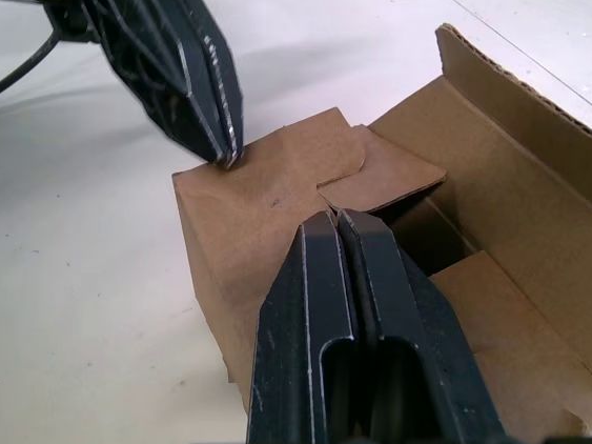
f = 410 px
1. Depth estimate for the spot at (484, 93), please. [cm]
~9.6 centimeters
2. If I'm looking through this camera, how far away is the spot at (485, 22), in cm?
~32.1 centimeters
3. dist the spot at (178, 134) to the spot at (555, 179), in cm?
~9.5 centimeters
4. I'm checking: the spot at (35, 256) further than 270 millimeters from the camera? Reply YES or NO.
NO
